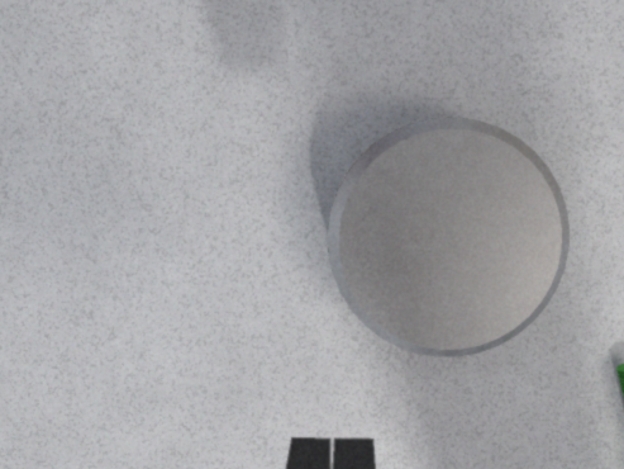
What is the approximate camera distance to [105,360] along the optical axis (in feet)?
0.880

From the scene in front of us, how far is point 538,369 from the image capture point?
258 mm

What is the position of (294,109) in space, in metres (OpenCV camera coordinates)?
(-0.007, -0.049, 0.250)

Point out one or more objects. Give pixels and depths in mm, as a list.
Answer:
- can [448,237]: 218 mm

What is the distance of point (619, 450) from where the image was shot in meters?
0.261

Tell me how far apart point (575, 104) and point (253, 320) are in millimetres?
153

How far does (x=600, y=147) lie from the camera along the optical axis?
24.5 centimetres

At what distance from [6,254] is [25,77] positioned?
7.0 centimetres

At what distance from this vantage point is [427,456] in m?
0.266

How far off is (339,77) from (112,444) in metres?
0.177

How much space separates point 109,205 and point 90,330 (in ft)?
0.170

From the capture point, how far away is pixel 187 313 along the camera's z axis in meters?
0.264

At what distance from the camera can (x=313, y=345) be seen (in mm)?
262

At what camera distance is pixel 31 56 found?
25.3cm

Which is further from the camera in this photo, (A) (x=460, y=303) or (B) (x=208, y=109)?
(B) (x=208, y=109)

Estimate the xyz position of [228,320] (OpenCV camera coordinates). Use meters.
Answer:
(-0.034, 0.035, 0.263)
